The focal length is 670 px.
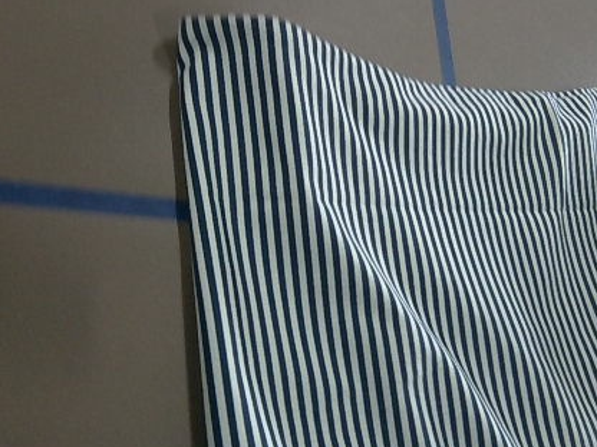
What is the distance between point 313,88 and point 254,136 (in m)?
0.039

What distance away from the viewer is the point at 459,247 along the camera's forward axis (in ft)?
1.107

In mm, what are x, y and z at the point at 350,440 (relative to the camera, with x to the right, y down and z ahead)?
(22, 91, 281)

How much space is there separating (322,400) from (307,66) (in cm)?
15.0

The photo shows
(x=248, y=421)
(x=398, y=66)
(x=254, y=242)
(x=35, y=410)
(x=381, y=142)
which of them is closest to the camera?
(x=35, y=410)

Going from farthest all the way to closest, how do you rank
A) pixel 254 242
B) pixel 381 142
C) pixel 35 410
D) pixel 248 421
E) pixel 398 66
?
pixel 398 66 > pixel 381 142 > pixel 254 242 > pixel 248 421 > pixel 35 410

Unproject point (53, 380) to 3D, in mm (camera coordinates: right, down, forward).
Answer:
(-85, 54, 239)

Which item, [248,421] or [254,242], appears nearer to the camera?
[248,421]

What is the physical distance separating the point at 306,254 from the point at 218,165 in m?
0.054

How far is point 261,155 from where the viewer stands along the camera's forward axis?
291mm

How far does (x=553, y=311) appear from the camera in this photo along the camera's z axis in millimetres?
357

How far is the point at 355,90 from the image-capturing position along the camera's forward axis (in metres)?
0.327

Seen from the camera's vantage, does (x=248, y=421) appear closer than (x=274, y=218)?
Yes

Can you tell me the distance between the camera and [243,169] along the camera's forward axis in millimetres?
289

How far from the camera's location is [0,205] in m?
0.246

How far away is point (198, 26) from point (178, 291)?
0.386 ft

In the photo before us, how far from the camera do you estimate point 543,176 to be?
1.248 feet

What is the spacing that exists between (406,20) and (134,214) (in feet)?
0.646

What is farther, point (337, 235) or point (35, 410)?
point (337, 235)

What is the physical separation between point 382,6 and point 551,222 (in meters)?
0.156

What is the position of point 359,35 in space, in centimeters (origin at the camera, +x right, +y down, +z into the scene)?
(3.2, -10.0, 35.0)

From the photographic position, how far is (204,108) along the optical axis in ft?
0.948

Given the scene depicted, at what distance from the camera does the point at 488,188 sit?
1.175 ft
